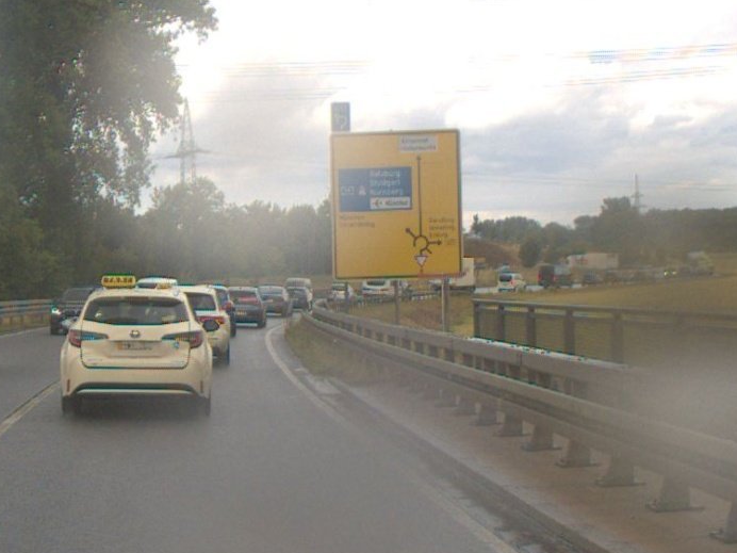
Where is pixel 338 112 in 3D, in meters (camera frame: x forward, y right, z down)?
(54.86, -0.97, -4.98)

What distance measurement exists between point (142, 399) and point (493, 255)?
35514mm

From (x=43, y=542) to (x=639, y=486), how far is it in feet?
15.0

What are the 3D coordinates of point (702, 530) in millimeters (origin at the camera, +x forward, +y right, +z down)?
(10534, 1965, 1432)

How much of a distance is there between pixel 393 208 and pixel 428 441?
38200 millimetres

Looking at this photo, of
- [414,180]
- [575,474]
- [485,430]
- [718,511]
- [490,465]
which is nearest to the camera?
[718,511]

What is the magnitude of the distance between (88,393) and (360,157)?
36.4 meters

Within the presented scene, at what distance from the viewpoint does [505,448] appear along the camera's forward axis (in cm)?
1570

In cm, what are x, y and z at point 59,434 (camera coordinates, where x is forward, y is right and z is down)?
(1724, -314, 153)

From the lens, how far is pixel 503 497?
12.9m

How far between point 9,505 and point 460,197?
4366cm

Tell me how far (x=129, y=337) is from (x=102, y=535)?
857cm

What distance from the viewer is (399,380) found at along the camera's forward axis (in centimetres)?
2586

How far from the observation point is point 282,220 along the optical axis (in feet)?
180

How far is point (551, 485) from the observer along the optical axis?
12859mm

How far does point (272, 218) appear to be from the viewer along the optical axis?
54.7 meters

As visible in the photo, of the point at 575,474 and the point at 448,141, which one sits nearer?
the point at 575,474

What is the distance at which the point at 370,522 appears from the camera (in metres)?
11.6

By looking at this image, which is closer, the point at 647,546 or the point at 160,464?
the point at 647,546

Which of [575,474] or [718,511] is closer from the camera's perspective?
[718,511]

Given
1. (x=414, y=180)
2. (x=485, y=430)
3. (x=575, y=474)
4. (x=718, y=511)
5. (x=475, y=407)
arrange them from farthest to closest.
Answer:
(x=414, y=180), (x=475, y=407), (x=485, y=430), (x=575, y=474), (x=718, y=511)

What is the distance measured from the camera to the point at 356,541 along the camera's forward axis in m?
10.5

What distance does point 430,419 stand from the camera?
19020 millimetres
